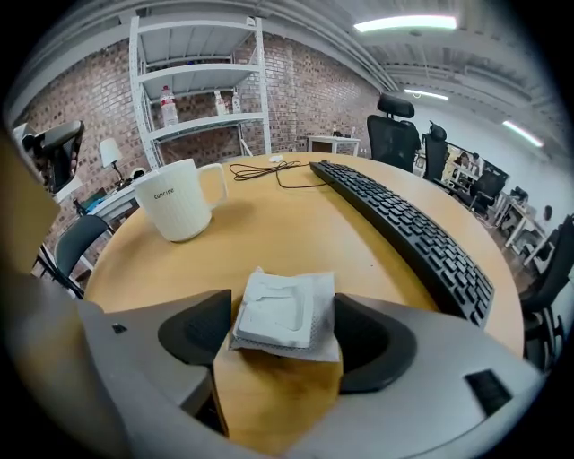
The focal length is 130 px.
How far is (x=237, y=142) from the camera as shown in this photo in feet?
4.727

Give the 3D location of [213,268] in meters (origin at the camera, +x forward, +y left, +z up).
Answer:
(0.132, 0.077, -0.043)

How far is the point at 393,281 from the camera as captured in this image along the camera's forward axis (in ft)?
0.347

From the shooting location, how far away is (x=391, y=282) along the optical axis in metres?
0.106

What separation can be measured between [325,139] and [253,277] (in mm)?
2215

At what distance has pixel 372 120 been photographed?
2.351 feet

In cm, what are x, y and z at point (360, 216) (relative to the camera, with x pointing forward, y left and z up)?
(18.8, -11.4, 1.7)

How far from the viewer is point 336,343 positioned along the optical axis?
0.080 metres

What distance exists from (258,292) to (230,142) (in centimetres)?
179.5

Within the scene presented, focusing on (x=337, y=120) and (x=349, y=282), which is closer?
(x=349, y=282)

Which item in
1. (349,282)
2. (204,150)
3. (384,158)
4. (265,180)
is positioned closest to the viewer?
(349,282)

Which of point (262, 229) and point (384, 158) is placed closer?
point (262, 229)

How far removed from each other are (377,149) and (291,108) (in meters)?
1.499

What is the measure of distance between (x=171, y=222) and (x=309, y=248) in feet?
0.575

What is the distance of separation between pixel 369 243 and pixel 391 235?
0.028 m

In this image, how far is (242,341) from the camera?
0.243 feet

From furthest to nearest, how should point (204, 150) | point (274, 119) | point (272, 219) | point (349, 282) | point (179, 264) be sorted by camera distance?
point (274, 119) → point (204, 150) → point (272, 219) → point (179, 264) → point (349, 282)

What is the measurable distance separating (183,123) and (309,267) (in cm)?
110.9

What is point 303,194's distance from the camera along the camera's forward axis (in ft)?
0.832

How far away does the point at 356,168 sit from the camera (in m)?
0.400

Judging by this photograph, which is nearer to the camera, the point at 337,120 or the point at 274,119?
the point at 274,119

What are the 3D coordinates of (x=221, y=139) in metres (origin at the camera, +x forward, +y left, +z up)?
(1.320, 0.730, 1.025)

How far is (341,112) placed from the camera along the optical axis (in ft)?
6.831
